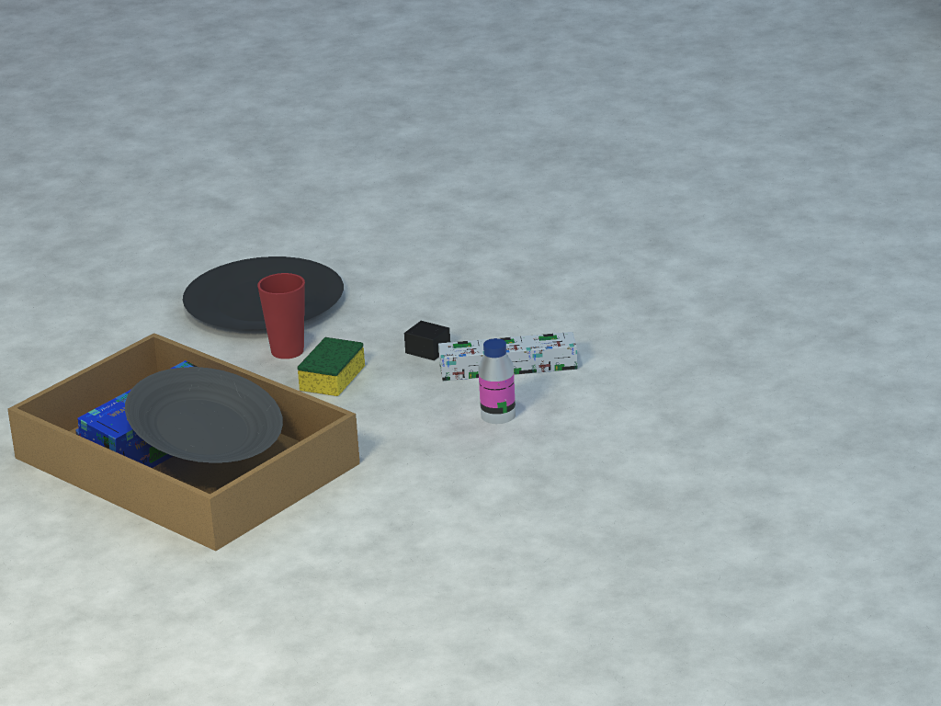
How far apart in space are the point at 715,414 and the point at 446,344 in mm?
392

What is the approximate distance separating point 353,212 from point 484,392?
0.707 meters

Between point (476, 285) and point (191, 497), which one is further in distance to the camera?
point (476, 285)

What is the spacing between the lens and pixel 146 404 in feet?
10.875

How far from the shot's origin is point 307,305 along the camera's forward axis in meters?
3.739

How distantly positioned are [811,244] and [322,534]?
1.026 m

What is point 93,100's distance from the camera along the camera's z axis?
4482 millimetres

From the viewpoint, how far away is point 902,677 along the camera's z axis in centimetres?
287.3

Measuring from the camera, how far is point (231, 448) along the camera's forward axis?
10.780 feet

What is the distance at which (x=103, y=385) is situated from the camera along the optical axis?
347.6 centimetres

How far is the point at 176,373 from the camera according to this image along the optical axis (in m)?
3.365

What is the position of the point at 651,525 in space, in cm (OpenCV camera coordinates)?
(22.2, 21.2, 317.7)

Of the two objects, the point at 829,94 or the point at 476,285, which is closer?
the point at 476,285

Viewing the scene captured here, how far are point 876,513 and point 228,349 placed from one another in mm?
982

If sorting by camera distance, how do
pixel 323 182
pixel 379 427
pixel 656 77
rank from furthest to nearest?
pixel 656 77 → pixel 323 182 → pixel 379 427

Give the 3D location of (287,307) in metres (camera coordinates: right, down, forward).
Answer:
(-0.253, -0.063, 3.562)

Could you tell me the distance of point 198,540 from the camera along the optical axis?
3.190m

